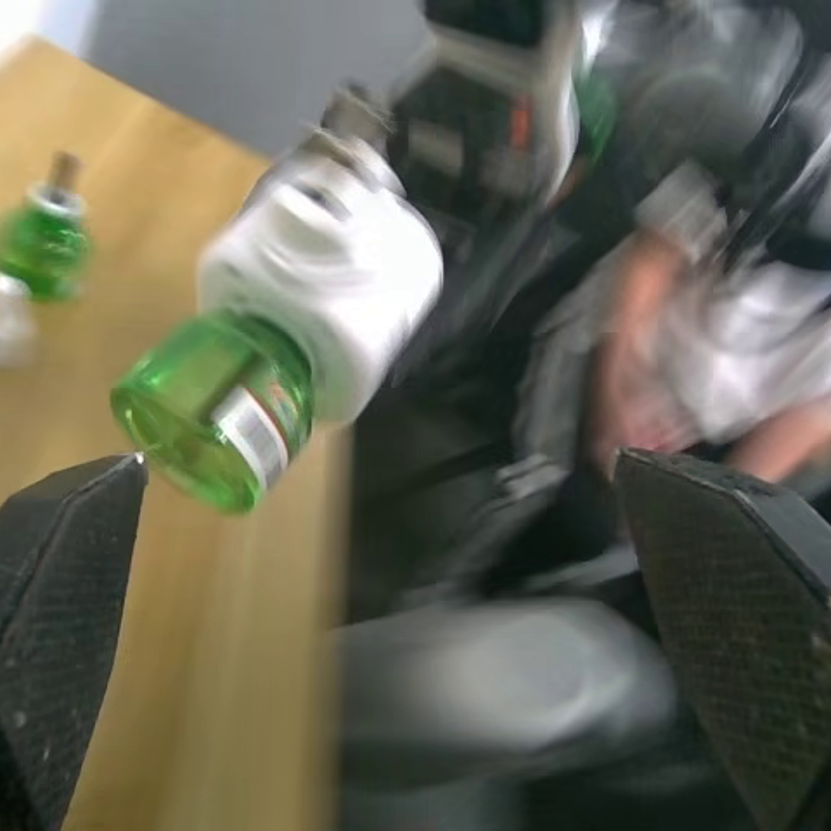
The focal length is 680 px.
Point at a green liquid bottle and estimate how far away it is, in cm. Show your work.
Location: (215, 405)
Endpoints: (163, 343), (285, 466)
Size in pixels = √((285 - 163)² + (466 - 343)²) = 173 px
Actual size ≈ 4.0 cm
Depth = focal length × actual size / size in pixels = 680 × 4.0 / 173 = 15.7 cm
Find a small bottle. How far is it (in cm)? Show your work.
Location: (42, 246)
Endpoints: (9, 217), (87, 234)
Size in pixels = √((87 - 9)² + (234 - 217)²) = 80 px
Actual size ≈ 3.8 cm
Depth = focal length × actual size / size in pixels = 680 × 3.8 / 80 = 32.3 cm
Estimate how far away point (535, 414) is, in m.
0.932
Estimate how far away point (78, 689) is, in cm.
7.2
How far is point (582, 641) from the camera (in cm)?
41.1
